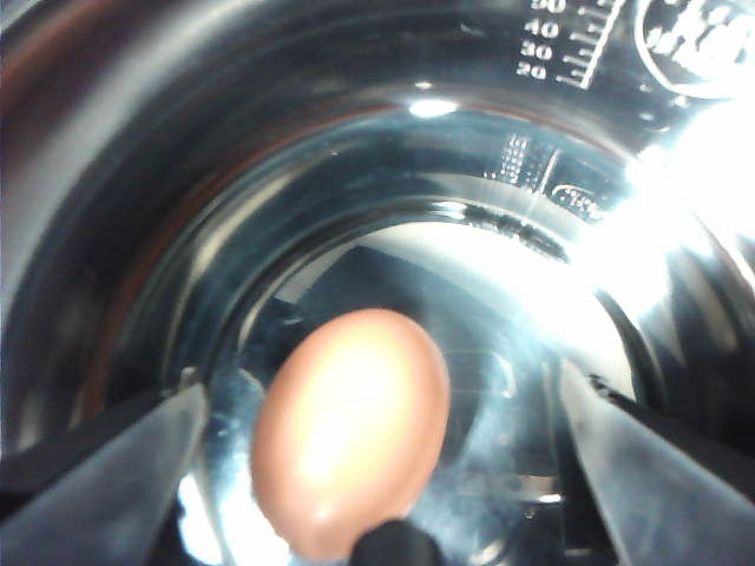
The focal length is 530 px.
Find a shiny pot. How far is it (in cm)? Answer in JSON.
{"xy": [354, 153], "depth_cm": 14.2}
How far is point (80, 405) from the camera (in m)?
0.13
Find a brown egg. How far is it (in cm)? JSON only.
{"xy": [350, 430], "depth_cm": 10.7}
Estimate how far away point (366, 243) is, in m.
0.16
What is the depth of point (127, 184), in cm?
12.0
